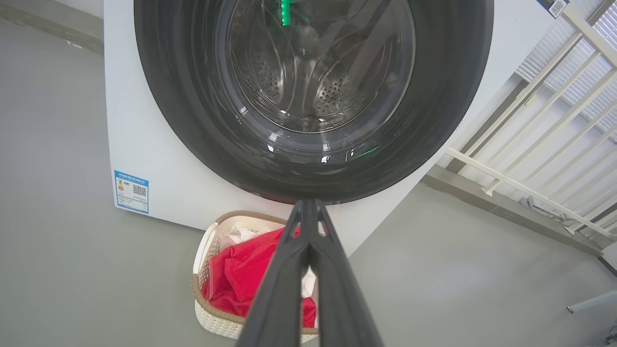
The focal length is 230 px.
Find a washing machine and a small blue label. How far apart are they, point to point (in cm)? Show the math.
Washing machine: at (299, 136), depth ≈ 46.0 cm
Small blue label: at (131, 187), depth ≈ 49.0 cm
Gap in the image plane ≈ 37.5 cm
Depth gap = 49.0 - 46.0 = 3.0 cm
Straight-line distance = √(gap in the image plane² + depth gap²) = √(37.5² + 3.0²) = 37.6 cm
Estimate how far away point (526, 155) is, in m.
1.358
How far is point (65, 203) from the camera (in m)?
0.474
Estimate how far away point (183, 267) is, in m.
0.508
